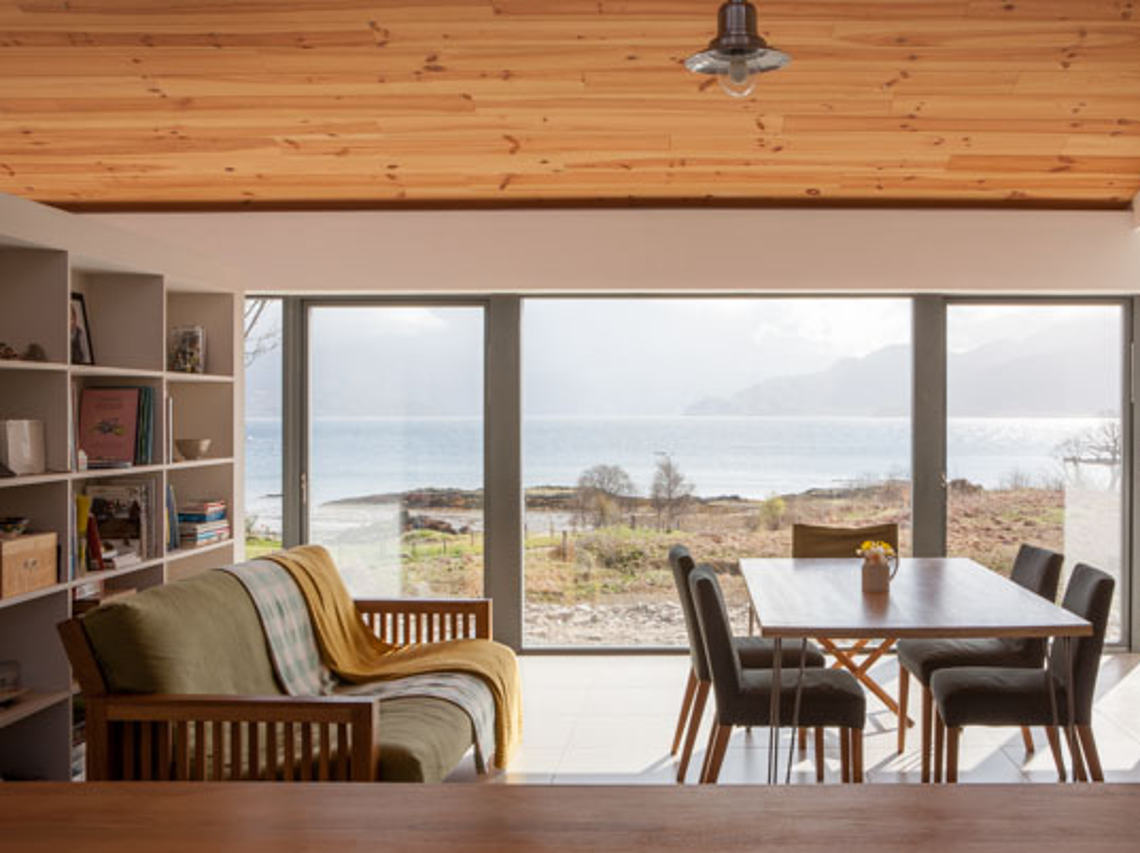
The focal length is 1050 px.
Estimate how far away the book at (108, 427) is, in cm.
409.0
